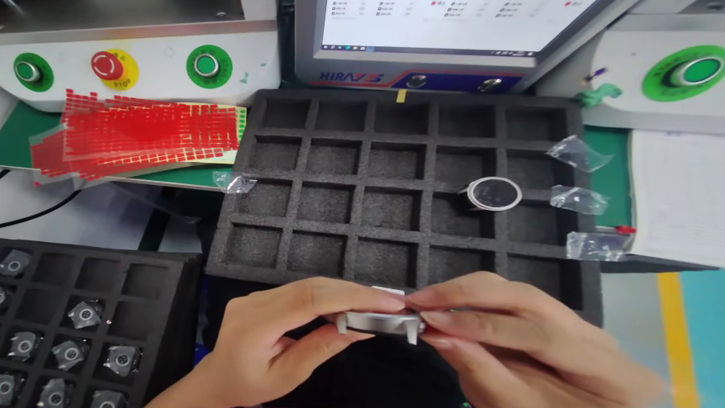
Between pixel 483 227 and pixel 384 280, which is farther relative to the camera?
pixel 483 227

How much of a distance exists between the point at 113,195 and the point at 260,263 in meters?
0.651

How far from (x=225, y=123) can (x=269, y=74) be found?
0.098m

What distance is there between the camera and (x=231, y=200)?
264 mm

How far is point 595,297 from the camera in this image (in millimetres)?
315

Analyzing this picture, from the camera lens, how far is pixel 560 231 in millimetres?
352

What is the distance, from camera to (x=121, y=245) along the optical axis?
0.623 m

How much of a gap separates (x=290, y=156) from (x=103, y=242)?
71.7 centimetres

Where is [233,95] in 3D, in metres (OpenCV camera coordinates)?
(-0.161, -0.185, 0.320)

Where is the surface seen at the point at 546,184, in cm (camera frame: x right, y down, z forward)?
(17.9, -2.4, 37.1)

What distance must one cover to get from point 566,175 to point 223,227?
1.224 ft

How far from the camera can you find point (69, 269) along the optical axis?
252mm

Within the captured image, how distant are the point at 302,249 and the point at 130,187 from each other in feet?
1.774

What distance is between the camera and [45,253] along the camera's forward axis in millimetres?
248

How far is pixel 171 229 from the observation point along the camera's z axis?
823 mm

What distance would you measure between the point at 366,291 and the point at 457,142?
0.277m

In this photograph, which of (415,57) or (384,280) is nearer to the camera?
(384,280)

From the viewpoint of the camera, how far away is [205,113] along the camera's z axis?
310 millimetres

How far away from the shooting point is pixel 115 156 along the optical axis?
0.263 meters

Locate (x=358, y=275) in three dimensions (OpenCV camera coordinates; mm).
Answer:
(-5, 99, 286)
